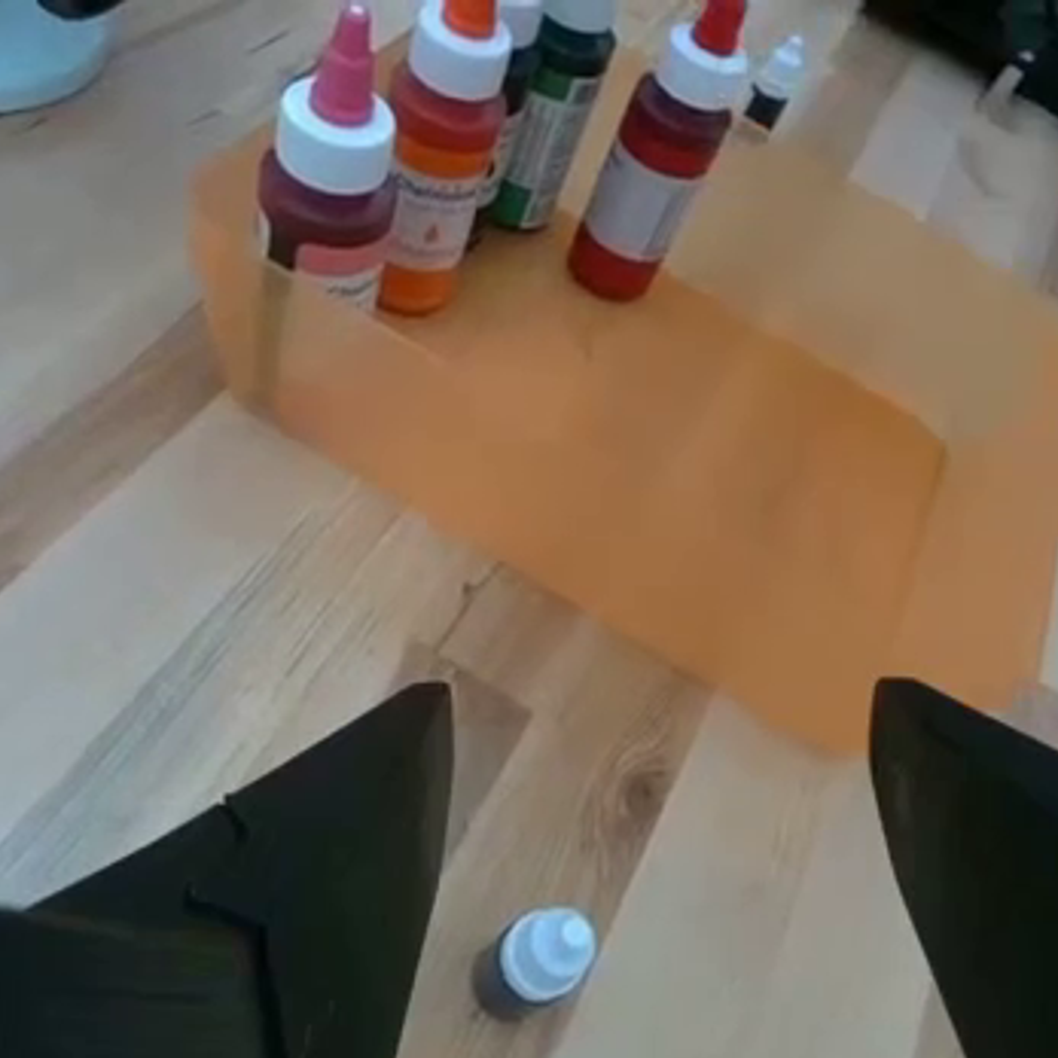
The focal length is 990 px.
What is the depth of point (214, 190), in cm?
25.1
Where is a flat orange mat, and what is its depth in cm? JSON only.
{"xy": [818, 492], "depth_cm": 36.0}
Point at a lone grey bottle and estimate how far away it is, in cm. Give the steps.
Position in the image: (538, 961)
Edge pixels: (518, 918), (549, 1004)
Apparent span = √((549 − 518)² + (1004 − 918)²) = 91 px
True span ≈ 1.8 cm
Depth = focal length × true span ÷ apparent span = 990 × 1.8 ÷ 91 = 19.6 cm
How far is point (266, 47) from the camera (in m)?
0.398
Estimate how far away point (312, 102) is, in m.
0.228
